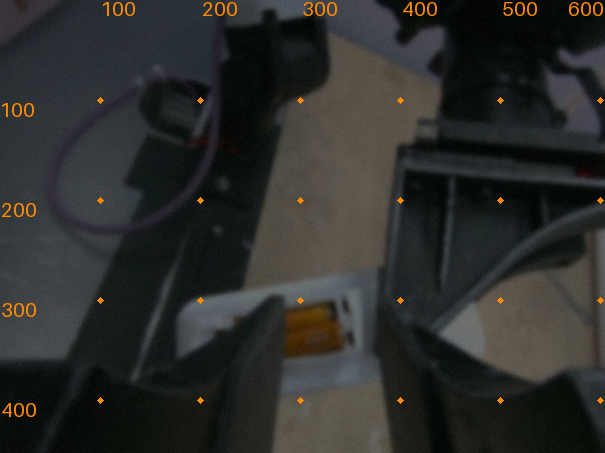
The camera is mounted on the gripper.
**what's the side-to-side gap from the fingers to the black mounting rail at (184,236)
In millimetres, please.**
left by 134 millimetres

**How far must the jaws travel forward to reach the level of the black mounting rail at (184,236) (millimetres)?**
168 millimetres

